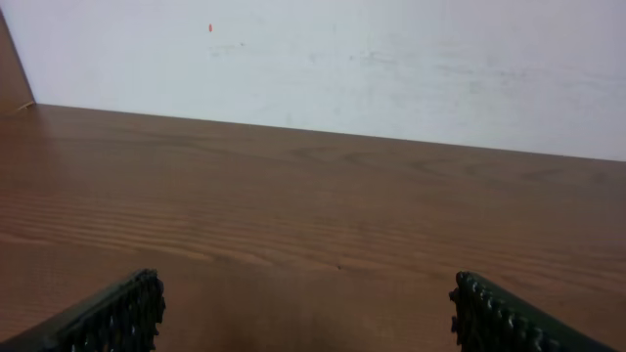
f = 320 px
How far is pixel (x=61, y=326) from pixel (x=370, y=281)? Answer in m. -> Looks like 0.277 m.
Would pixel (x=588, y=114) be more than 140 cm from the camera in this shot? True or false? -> false
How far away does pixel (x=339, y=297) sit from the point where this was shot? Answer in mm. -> 289 mm.
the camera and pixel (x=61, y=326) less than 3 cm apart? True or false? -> false
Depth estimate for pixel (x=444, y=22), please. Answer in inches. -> Maybe 20.1 in.
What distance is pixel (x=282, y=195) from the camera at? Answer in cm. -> Roughly 41.5 cm from the viewpoint.
